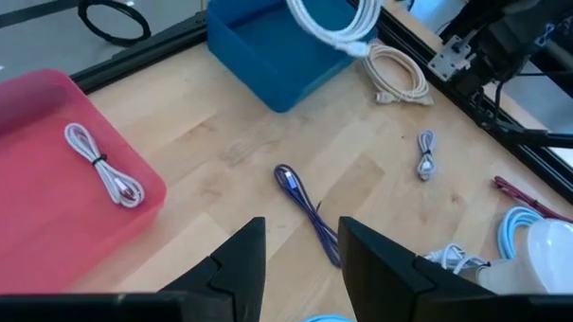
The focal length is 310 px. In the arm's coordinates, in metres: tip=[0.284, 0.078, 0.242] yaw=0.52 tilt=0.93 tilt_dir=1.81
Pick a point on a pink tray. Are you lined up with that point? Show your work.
Pink tray: pixel (24, 189)
Where the gripper would land, going straight down: (198, 308)
Offset right in the image ≈ -0.188 m
Offset up in the image ≈ 0.104 m
Image right, in the arm's axes = (cos(yaw), sin(yaw)) = (cos(0.52), sin(0.52)) = (0.868, 0.497)
Image up, in the arm's axes = (-sin(yaw), cos(yaw)) = (-0.497, 0.868)
Move = offset right × image right + offset up × image up = -0.188 × (0.868, 0.497) + 0.104 × (-0.497, 0.868) = (-0.215, -0.003) m
New position = tip + move = (0.284, 0.078) + (-0.215, -0.003) = (0.069, 0.075) m
Length of the move = √((-0.215)² + (-0.003)²) = 0.215 m
Lined up (within 0.02 m)? 0.215 ≥ 0.02, so no
